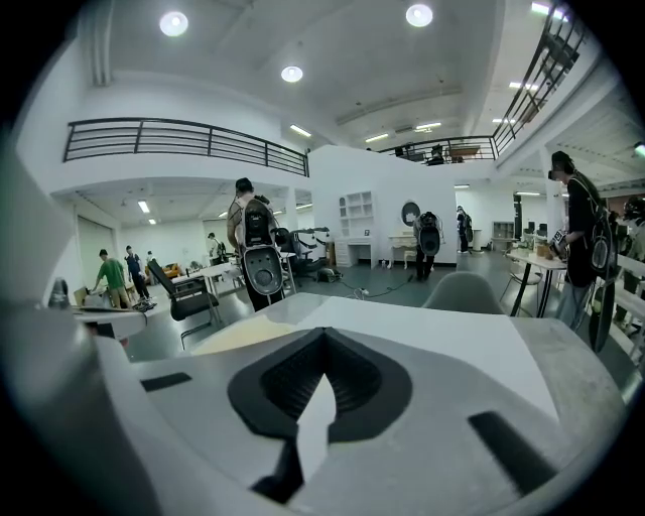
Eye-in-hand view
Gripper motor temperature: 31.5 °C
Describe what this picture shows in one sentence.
A fisheye view from a gripper over a pale table shows a large white room with a railed upper level, where several people, some wearing backpack-like gear, stand among desks and chairs.
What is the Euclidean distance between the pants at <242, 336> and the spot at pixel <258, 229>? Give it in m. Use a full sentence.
The pants at <242, 336> and the spot at pixel <258, 229> sit about 1.09 m from each other.
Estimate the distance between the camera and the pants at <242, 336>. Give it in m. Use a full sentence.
From the look of it, the pants at <242, 336> are 0.43 m from the camera.
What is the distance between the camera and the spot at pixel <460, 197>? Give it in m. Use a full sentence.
The depth of the spot at pixel <460, 197> is 4.09 m.
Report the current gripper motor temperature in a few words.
31.5 °C
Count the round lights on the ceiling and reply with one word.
Three
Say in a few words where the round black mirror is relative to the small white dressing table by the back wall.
Above the table
